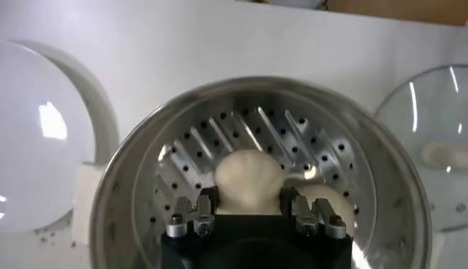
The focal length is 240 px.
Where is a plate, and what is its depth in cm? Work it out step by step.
Location: (47, 144)
Endpoints: (47, 59), (47, 224)
Size in pixels = 224 - 59 = 165 px
Physical size ~ 27.8 cm
Depth = focal length * physical size / size in pixels = 240 * 27.8 / 165 = 40.4 cm
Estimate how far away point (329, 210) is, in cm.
16.6
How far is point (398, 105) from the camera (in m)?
0.40
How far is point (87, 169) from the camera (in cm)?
22.6
